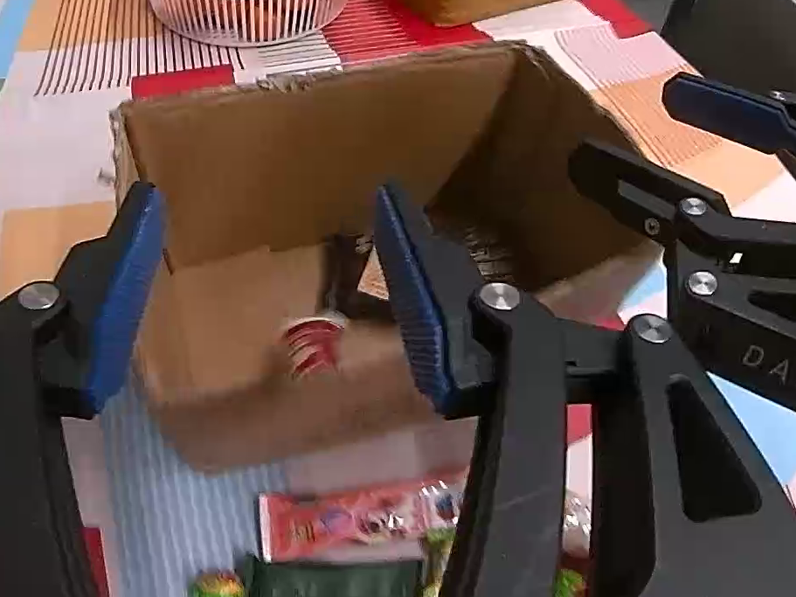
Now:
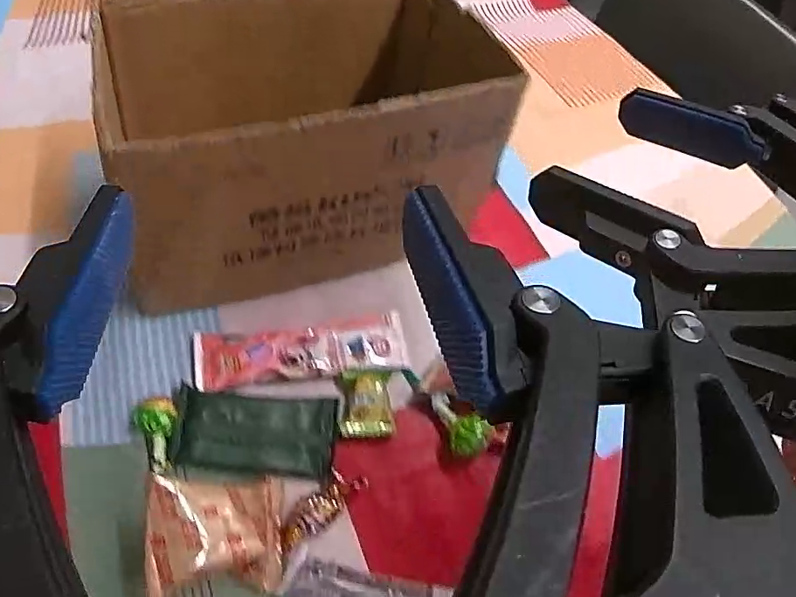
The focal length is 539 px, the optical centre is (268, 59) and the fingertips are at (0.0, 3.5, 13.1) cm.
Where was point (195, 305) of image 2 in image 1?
[260, 458]
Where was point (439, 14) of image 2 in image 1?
[563, 98]
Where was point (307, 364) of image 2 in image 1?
[389, 529]
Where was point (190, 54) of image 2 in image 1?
[245, 164]
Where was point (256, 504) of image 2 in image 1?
out of view
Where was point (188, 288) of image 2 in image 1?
[252, 435]
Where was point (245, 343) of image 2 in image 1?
[319, 507]
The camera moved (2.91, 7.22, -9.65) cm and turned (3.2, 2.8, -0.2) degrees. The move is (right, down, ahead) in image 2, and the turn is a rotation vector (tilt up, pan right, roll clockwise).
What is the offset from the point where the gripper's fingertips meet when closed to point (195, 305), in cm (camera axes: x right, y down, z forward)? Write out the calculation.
Match in image 1: (260, 458)
Lens distortion: too large to triangulate
Depth by eye ≈ 31.0 cm
Right of the camera ≈ -4.6 cm
Down from the camera ≈ 15.4 cm
Offset = (right, down, depth) - fingertips = (-4.6, 15.4, 31.0) - (0.0, 3.5, 13.1) = (-4.6, 11.9, 17.9) cm
Would closing now pinch that exact spot? no
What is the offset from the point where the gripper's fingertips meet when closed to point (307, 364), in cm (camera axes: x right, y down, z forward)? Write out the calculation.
Match in image 1: (389, 529)
Lens distortion: too large to triangulate
Depth by eye ≈ 27.5 cm
Right of the camera ≈ 2.2 cm
Down from the camera ≈ 17.6 cm
Offset = (right, down, depth) - fingertips = (2.2, 17.6, 27.5) - (0.0, 3.5, 13.1) = (2.2, 14.1, 14.4) cm
Would closing now pinch that exact spot? no
